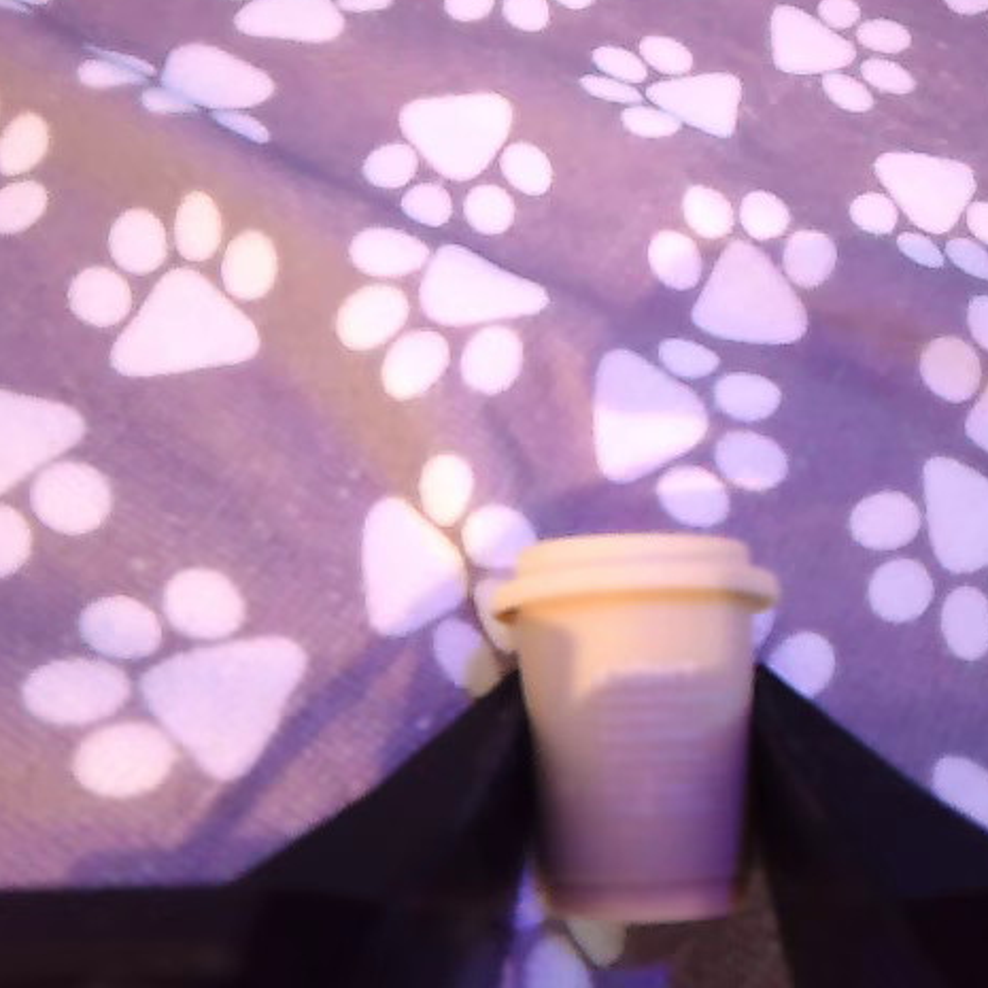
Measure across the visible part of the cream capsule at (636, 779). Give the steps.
True size: about 4.1 cm
Endpoints: (636, 534), (636, 923)
Size in pixels = 923 - 534 = 389 px
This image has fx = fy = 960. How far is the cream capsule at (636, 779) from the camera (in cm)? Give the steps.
Distance from the camera = focal length * true size / size in pixels = 960 * 4.1 / 389 = 10.1 cm
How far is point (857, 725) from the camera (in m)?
0.138
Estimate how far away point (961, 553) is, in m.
0.152
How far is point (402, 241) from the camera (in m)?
0.165
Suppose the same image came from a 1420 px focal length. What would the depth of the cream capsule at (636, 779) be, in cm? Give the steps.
Distance from the camera = focal length * true size / size in pixels = 1420 * 4.1 / 389 = 15.0 cm
